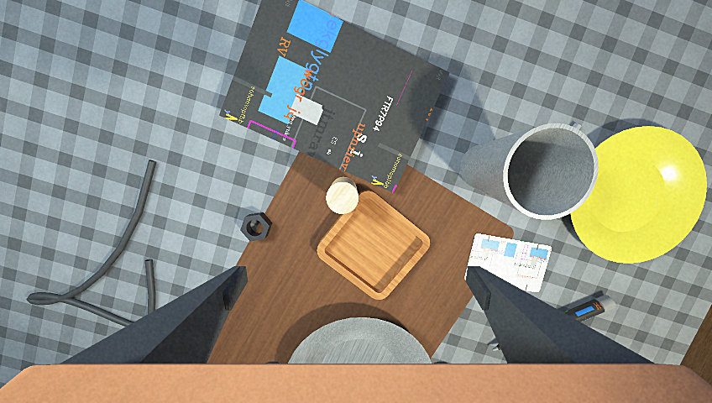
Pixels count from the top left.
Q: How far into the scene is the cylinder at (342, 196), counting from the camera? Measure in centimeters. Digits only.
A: 25.1
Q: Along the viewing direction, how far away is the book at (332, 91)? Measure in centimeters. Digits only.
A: 27.9
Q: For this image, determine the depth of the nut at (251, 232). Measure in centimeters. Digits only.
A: 30.9
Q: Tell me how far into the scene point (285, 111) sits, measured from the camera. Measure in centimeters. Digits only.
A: 28.1
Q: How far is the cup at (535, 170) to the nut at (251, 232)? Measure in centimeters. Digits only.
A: 27.5
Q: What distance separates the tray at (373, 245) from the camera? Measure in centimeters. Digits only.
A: 31.7
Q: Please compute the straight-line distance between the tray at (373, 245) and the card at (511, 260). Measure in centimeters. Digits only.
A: 15.2
